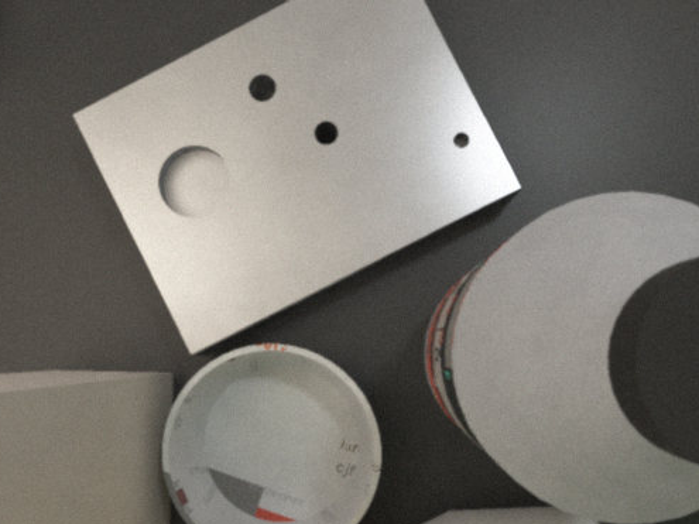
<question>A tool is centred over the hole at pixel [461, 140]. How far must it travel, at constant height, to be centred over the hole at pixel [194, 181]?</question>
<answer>About 3.4 inches.</answer>
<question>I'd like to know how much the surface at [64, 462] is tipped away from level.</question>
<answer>About 90°.</answer>
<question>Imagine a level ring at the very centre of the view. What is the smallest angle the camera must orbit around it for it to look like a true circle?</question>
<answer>About 6°.</answer>
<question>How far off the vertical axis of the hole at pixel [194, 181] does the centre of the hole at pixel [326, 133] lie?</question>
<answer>About 1.8 inches.</answer>
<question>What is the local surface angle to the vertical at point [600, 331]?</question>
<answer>About 29°.</answer>
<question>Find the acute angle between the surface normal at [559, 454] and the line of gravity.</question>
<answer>About 61°.</answer>
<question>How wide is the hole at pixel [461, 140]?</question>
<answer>About 0.2 inches.</answer>
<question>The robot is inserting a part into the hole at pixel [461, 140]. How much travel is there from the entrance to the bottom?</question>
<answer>About 0.3 inches.</answer>
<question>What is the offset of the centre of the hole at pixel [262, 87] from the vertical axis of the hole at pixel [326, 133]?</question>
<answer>About 1.0 inches.</answer>
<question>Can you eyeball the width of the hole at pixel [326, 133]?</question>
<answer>About 0.3 inches.</answer>
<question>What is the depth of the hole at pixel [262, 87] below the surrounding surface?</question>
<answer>About 0.7 inches.</answer>
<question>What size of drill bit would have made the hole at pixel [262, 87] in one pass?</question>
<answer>About 0.3 inches.</answer>
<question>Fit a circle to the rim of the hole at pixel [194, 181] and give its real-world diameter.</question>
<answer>About 0.9 inches.</answer>
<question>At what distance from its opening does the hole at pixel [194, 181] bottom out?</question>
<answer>About 0.3 inches.</answer>
